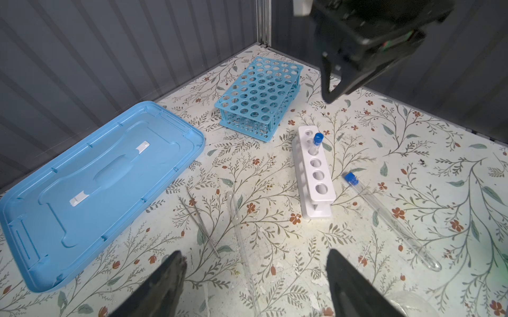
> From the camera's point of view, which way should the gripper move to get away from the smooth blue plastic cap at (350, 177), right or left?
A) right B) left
B
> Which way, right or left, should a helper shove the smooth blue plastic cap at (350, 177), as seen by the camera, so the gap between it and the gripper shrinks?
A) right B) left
B
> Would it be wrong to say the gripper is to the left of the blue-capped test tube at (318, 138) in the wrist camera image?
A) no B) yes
A
